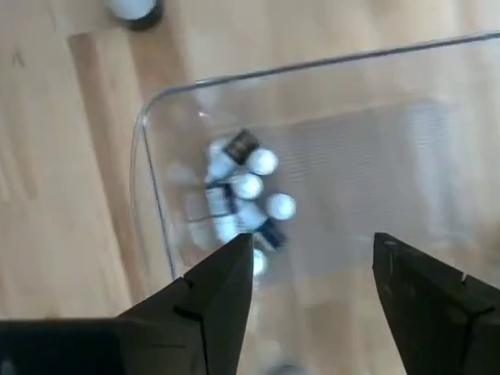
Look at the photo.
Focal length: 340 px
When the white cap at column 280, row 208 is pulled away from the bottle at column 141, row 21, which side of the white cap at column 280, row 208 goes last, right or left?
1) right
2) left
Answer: 2) left
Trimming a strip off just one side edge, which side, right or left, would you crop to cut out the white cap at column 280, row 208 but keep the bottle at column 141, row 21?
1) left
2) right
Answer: 2) right
